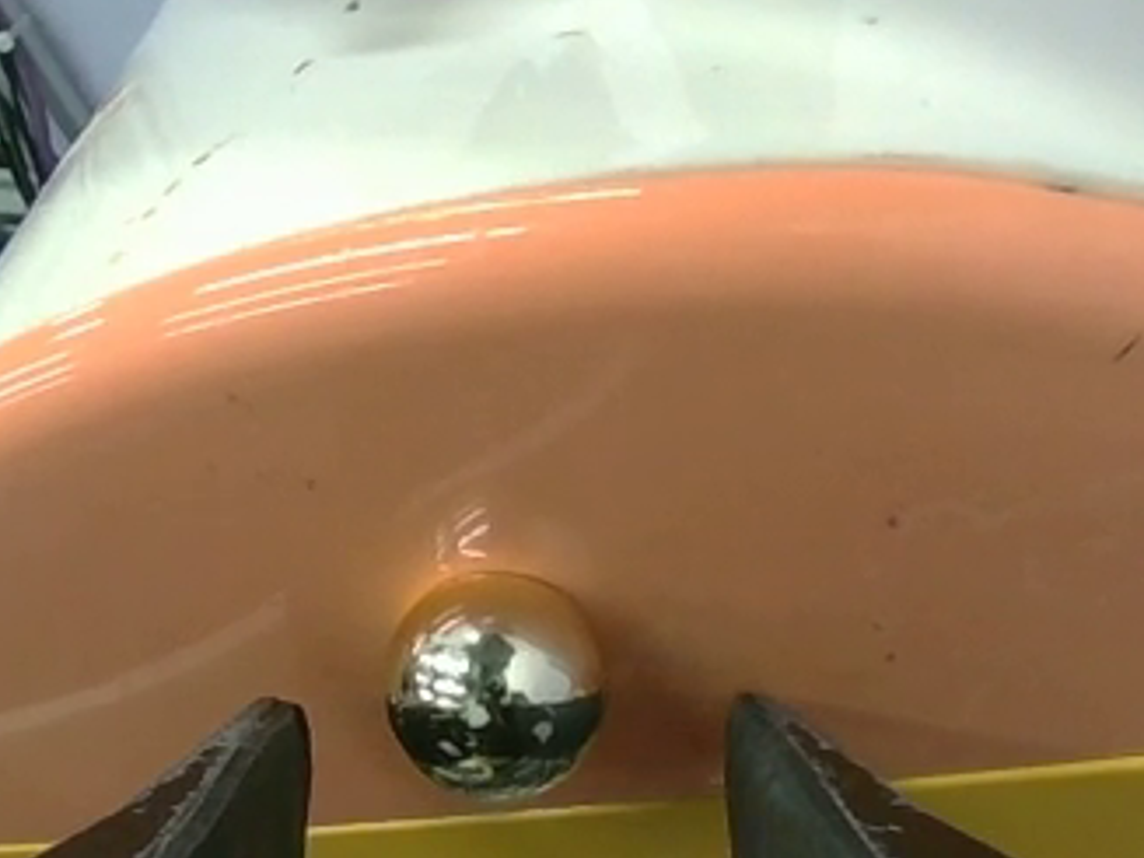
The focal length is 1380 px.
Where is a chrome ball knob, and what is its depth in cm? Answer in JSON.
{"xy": [495, 660], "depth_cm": 12.5}
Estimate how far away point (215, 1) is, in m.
0.173
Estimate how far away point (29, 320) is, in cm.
13.3
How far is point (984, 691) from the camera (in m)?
0.132
